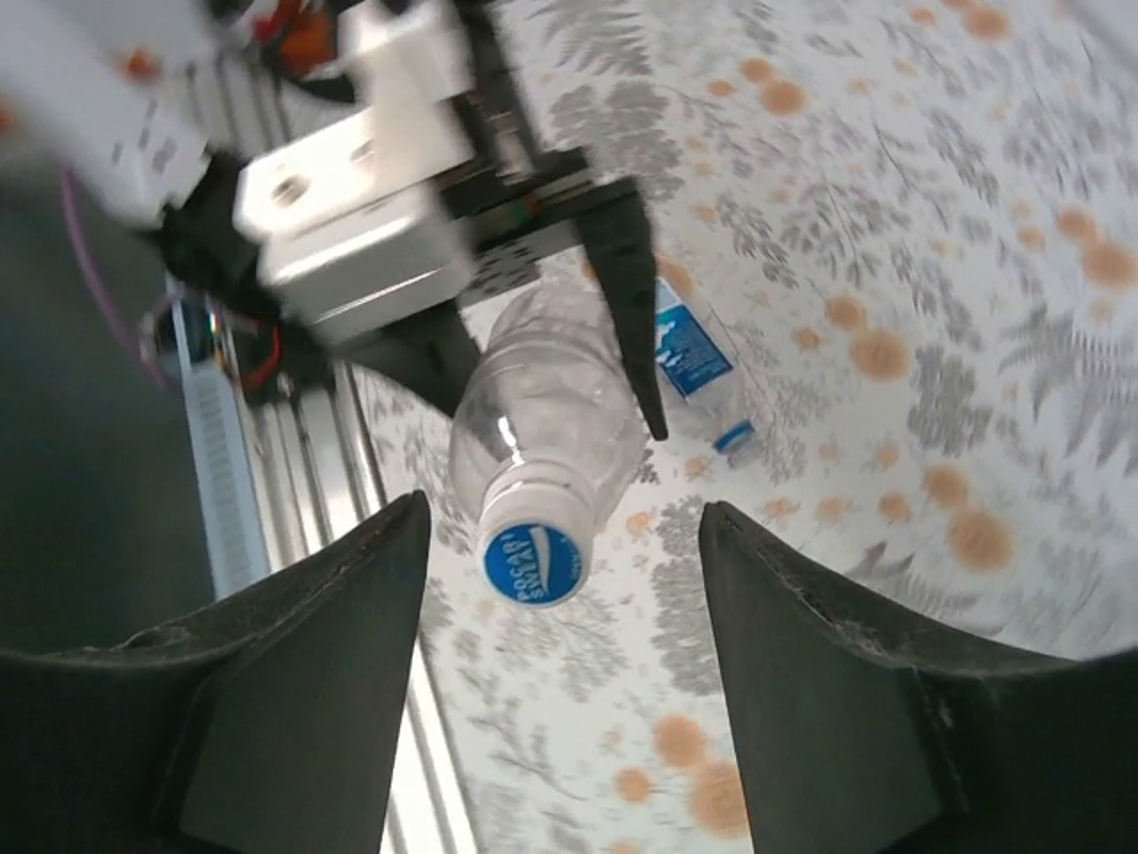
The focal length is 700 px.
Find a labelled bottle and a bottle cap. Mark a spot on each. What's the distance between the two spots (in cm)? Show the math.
Labelled bottle: at (546, 435), depth ~ 20.0 cm
Bottle cap: at (539, 520), depth ~ 17.0 cm
Difference across the image ~ 2.0 cm
Depth difference = 20.0 - 17.0 = 3.0 cm
Straight-line distance = sqrt(difference across the image**2 + depth difference**2) = sqrt(2.0**2 + 3.0**2) = 3.6 cm
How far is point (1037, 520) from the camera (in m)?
0.47
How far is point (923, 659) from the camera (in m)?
0.07
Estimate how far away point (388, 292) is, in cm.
15.7
